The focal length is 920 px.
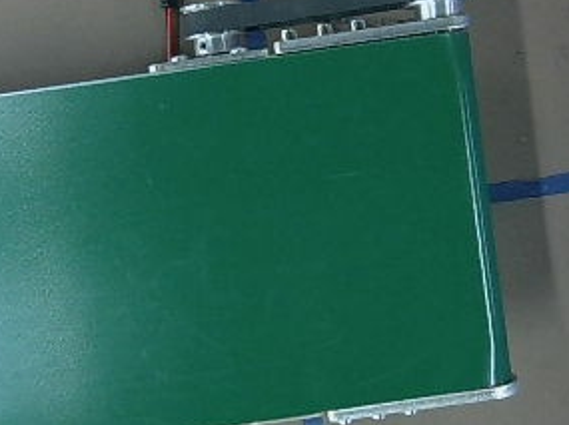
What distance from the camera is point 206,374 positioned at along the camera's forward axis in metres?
0.392

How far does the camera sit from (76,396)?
0.395 meters

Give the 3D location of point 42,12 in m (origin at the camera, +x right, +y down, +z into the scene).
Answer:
(-0.114, -0.095, 0.444)

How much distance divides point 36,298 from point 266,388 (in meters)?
0.103

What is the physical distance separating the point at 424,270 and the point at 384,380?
0.049 m

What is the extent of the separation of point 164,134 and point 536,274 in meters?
0.196

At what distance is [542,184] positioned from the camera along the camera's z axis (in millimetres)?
444

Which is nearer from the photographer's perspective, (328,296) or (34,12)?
(328,296)

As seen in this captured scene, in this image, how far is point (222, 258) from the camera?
1.271 feet

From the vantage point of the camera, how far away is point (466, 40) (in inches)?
14.76

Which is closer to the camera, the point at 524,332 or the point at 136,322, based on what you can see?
the point at 136,322

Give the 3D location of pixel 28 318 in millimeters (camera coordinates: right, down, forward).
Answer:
(-106, 44, 393)

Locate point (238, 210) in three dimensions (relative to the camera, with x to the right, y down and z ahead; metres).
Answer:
(-0.019, -0.001, 0.385)

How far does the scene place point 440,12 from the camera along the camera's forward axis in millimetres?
374

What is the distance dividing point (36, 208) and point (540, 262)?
9.34 inches

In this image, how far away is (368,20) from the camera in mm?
389

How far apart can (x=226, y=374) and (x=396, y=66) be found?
5.77 inches

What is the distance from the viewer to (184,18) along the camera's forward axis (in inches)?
15.96

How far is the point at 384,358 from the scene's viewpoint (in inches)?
15.25

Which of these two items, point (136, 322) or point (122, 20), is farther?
point (122, 20)

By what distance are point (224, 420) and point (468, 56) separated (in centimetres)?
18.3
